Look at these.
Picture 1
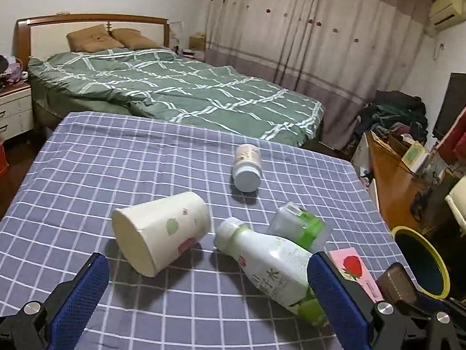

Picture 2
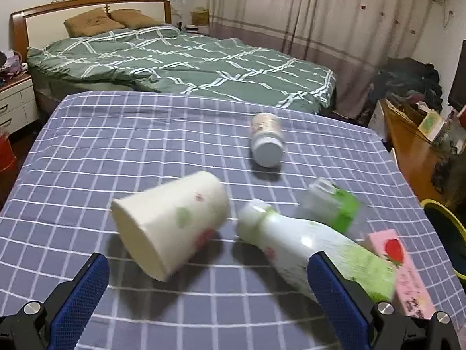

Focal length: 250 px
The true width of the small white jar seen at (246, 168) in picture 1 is 4 centimeters.
